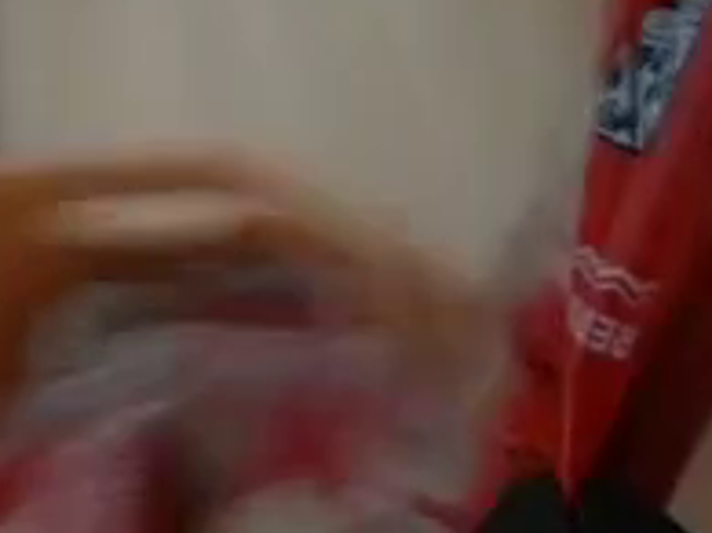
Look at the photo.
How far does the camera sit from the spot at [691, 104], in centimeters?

10.6 cm

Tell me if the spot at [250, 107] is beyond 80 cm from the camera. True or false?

False

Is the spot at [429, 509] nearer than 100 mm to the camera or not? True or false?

False

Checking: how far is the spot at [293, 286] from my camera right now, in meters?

0.264 m

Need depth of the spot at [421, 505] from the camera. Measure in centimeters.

22.9 cm

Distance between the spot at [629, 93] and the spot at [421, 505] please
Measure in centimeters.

13.6 cm

